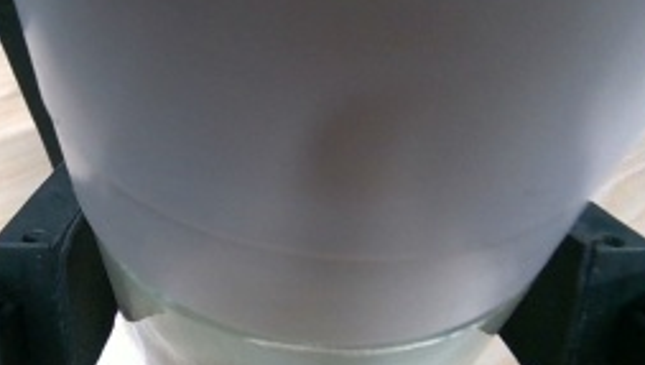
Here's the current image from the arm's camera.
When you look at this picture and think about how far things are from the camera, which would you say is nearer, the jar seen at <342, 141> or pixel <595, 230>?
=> the jar seen at <342, 141>
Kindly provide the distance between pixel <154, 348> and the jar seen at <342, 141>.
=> 52 millimeters
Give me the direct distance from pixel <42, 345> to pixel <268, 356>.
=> 30 millimeters
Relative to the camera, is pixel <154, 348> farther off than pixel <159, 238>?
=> yes
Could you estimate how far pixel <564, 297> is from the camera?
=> 82 millimeters
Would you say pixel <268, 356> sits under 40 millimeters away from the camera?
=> no
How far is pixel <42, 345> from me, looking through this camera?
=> 70 millimeters
